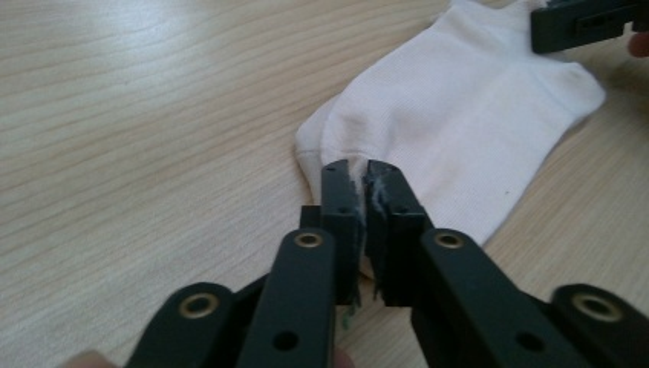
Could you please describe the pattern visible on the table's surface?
The table has a light wood-grain pattern with fine streaks.
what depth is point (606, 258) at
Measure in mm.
135 mm
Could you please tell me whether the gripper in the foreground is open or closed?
The foreground gripper's jaws are closed or very nearly closed.
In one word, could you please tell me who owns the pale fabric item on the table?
Unknown
